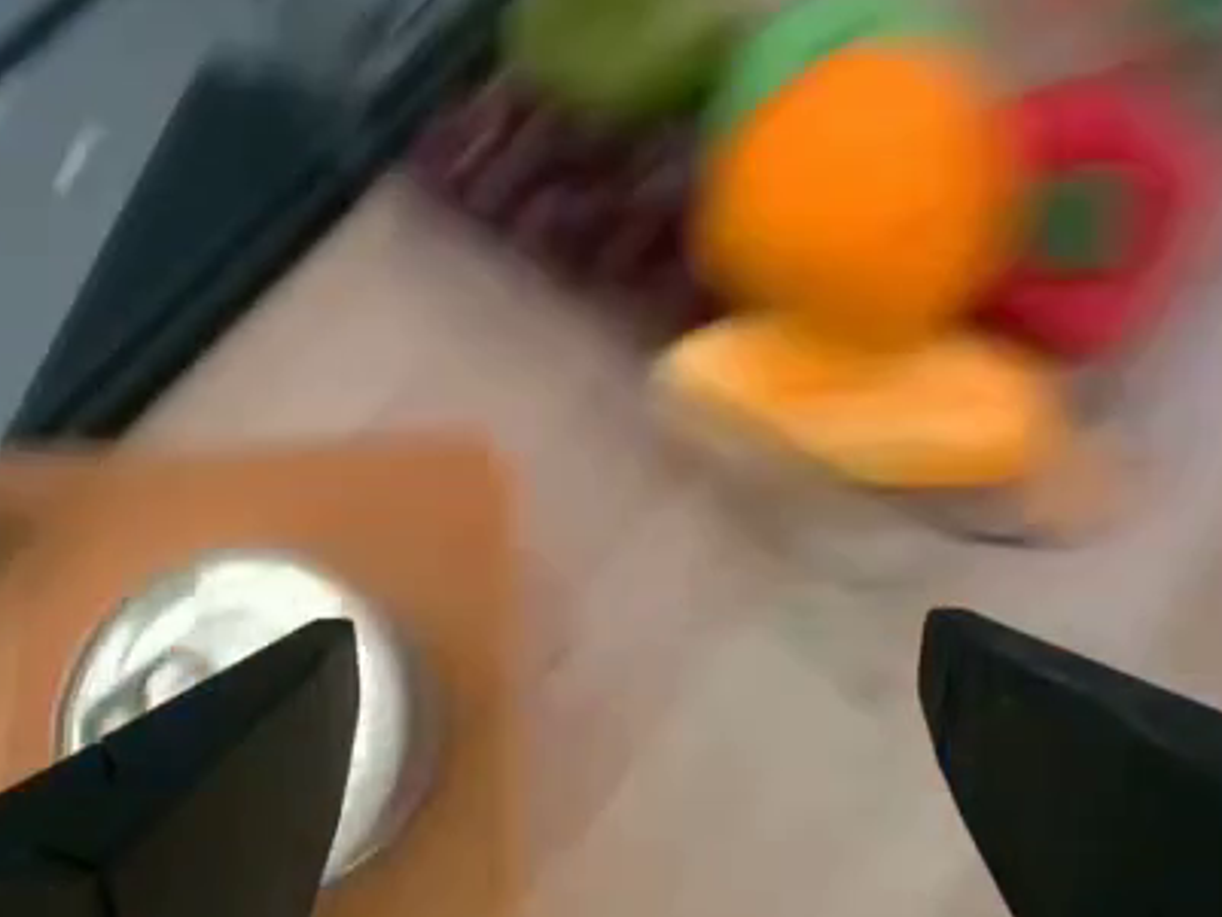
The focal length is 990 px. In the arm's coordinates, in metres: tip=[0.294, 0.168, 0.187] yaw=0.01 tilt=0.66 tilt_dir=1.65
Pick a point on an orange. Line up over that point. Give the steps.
Orange: pixel (857, 187)
Spot straight below the gripper: (619, 738)
Error right in the picture ≈ 0.057 m
Error up in the picture ≈ 0.116 m
Picture right, in the arm's axes = (cos(yaw), sin(yaw)) = (cos(0.01), sin(0.01)) = (1.000, 0.010)
Picture up, in the arm's axes = (-sin(yaw), cos(yaw)) = (-0.010, 1.000)
Move = error right × picture right + error up × picture up = 0.057 × (1.000, 0.010) + 0.116 × (-0.010, 1.000) = (0.056, 0.117) m
New position = tip + move = (0.294, 0.168) + (0.056, 0.117) = (0.350, 0.285) m
Distance to move = √(0.056² + 0.117²) = 0.130 m
Already lined up (within 0.02 m)? 0.130 ≥ 0.02, so no
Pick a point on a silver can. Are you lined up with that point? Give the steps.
Silver can: pixel (242, 598)
Spot straight below the gripper: (619, 738)
Error right in the picture ≈ -0.104 m
Error up in the picture ≈ 0.036 m
Picture right, in the arm's axes = (cos(yaw), sin(yaw)) = (cos(0.01), sin(0.01)) = (1.000, 0.010)
Picture up, in the arm's axes = (-sin(yaw), cos(yaw)) = (-0.010, 1.000)
Move = error right × picture right + error up × picture up = -0.104 × (1.000, 0.010) + 0.036 × (-0.010, 1.000) = (-0.104, 0.035) m
New position = tip + move = (0.294, 0.168) + (-0.104, 0.035) = (0.190, 0.203) m
Distance to move = √((-0.104)² + 0.035²) = 0.110 m
Lined up (within 0.02 m)? 0.110 ≥ 0.02, so no
